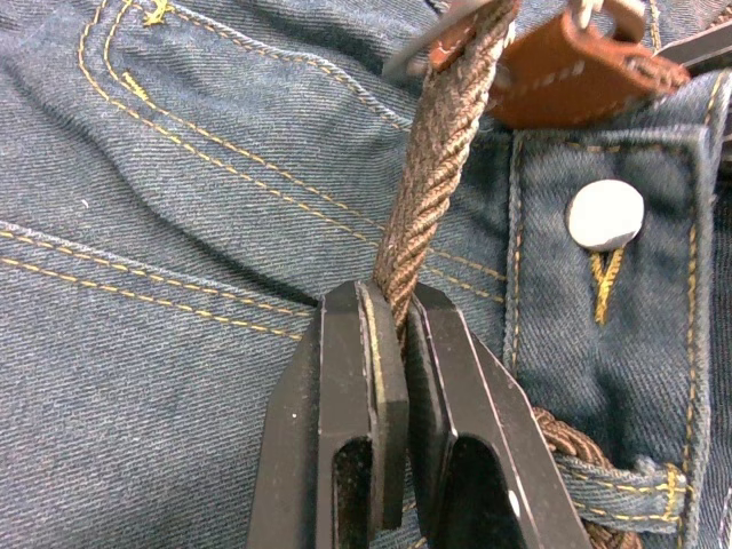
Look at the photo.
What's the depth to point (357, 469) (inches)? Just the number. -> 2.3
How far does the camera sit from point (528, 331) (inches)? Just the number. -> 3.9
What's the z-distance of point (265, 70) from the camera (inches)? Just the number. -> 4.4
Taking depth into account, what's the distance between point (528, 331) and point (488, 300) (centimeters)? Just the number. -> 1.1
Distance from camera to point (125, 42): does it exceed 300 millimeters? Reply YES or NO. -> NO
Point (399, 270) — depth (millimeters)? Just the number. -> 77
